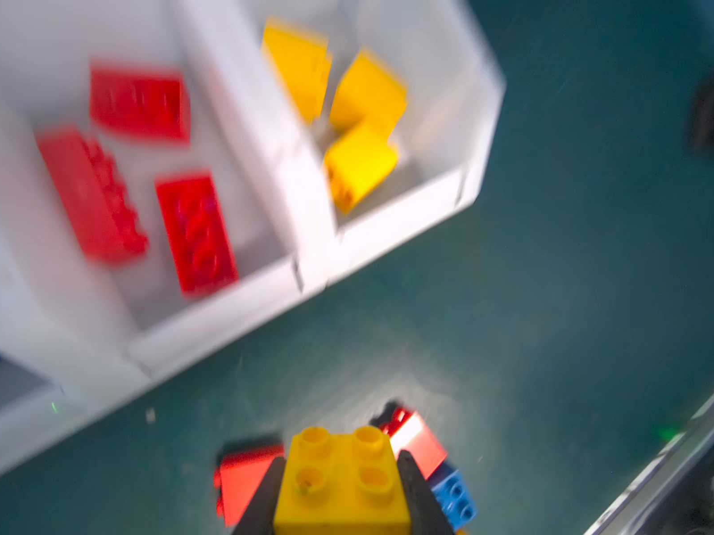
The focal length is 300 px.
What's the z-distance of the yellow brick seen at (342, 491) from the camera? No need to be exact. 72 millimeters.
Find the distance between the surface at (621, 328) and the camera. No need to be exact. 272 millimeters.
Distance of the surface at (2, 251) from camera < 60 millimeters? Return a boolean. False
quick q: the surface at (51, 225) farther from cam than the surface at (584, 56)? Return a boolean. False
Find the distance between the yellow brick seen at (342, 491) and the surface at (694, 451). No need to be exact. 378 millimeters.
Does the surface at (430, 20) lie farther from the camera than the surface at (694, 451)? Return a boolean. False
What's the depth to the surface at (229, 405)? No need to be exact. 185 millimeters.
